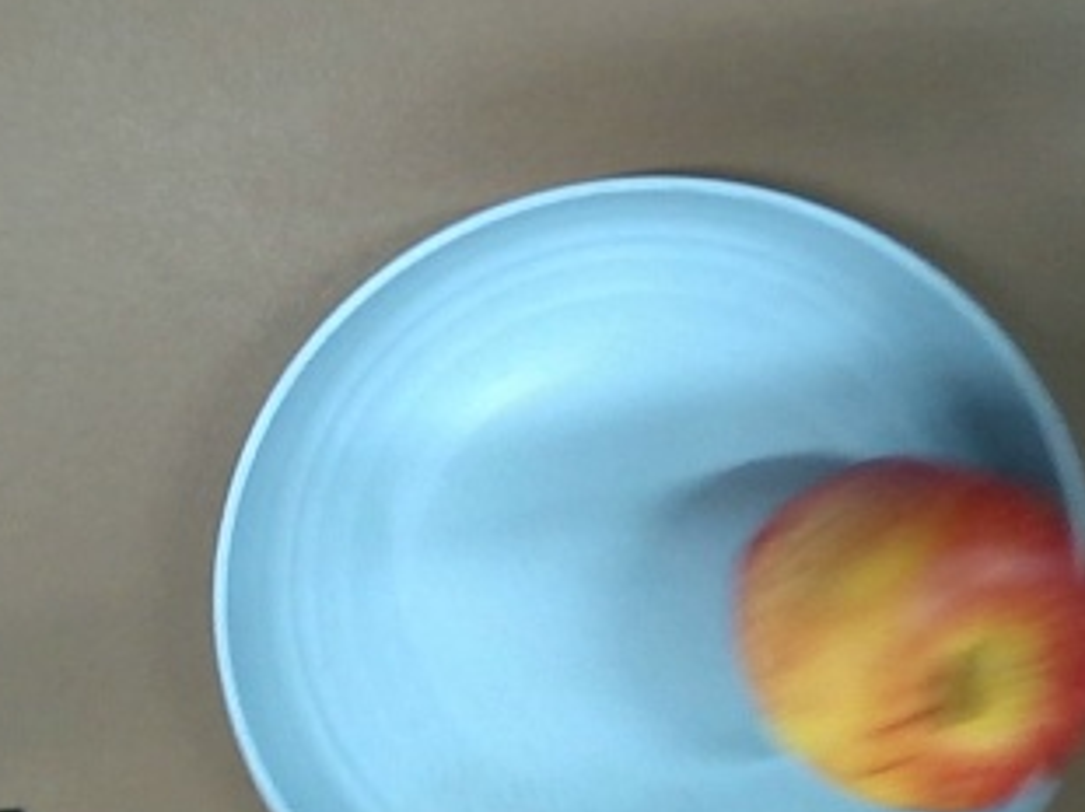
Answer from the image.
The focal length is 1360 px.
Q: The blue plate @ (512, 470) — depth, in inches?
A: 13 inches
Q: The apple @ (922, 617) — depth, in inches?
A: 10 inches
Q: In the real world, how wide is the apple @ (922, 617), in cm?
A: 7 centimetres
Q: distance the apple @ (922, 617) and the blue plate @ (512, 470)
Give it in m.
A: 0.10 metres
